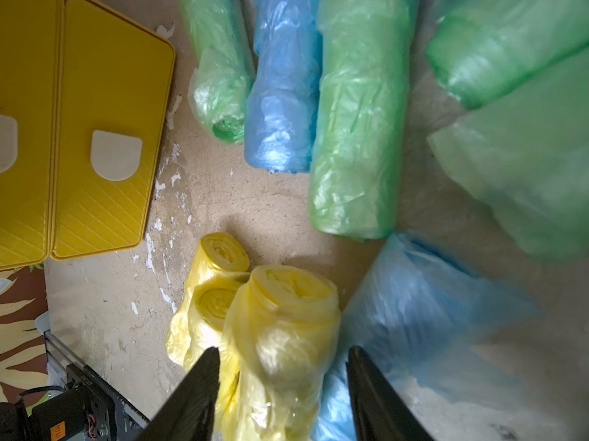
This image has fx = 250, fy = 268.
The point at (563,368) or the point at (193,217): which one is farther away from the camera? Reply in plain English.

Comparing how far the point at (563,368) and the point at (193,217) are from the camera, the farther is the point at (193,217).

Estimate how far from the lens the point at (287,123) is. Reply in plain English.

In camera coordinates, the point at (287,123) has a depth of 11.6 cm.

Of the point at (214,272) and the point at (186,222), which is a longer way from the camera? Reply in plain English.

Comparing the point at (214,272) with the point at (186,222), the object at greater depth is the point at (186,222).

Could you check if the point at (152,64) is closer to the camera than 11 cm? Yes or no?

no

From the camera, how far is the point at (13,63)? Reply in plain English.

The depth at the point at (13,63) is 13.4 cm.

